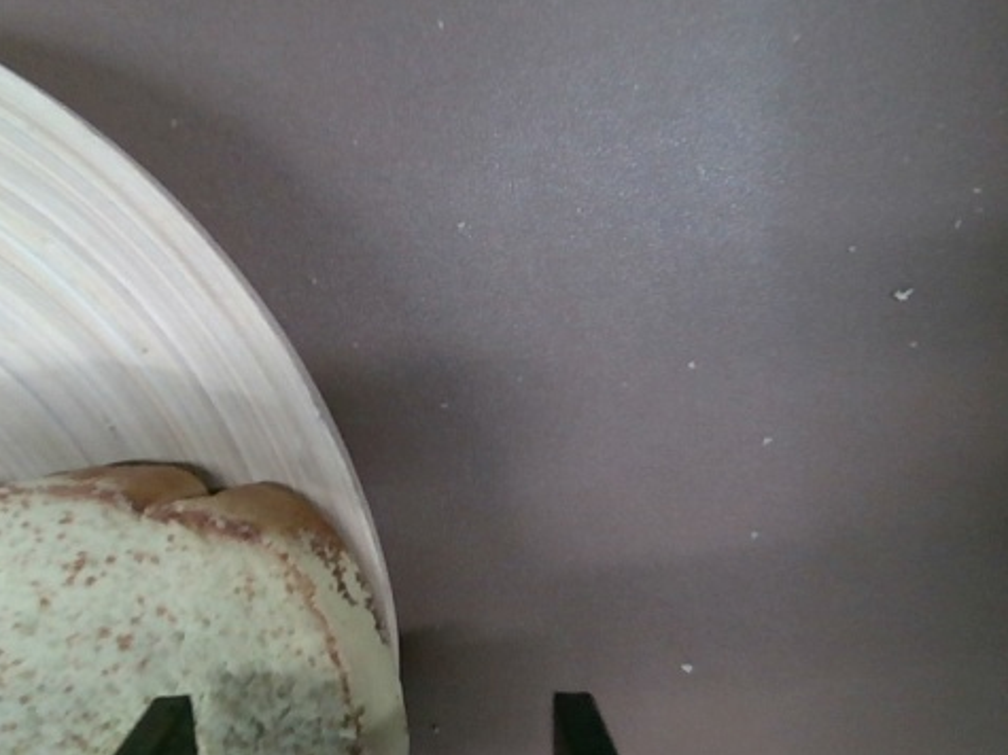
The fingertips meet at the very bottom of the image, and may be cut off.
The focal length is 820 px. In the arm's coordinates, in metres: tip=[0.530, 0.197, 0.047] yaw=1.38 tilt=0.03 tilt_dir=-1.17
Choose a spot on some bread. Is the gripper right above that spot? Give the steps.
Bread: at (20, 635)
Going straight down, the gripper lands at: (373, 726)
Gap right in the image: about -0.076 m
Gap up in the image: about 0.015 m
Image right, in the arm's axes = (cos(yaw), sin(yaw)) = (cos(1.38), sin(1.38)) = (0.190, 0.982)
Image up, in the arm's axes = (-sin(yaw), cos(yaw)) = (-0.982, 0.190)
Move = gap right * image right + gap up * image up = -0.076 * (0.190, 0.982) + 0.015 * (-0.982, 0.190) = (-0.029, -0.072) m
New position = tip + move = (0.530, 0.197) + (-0.029, -0.072) = (0.501, 0.125) m
Length of the move = sqrt((-0.029)^2 + (-0.072)^2) = 0.078 m
Lined up (within 0.02 m)? 0.078 >= 0.02, so no
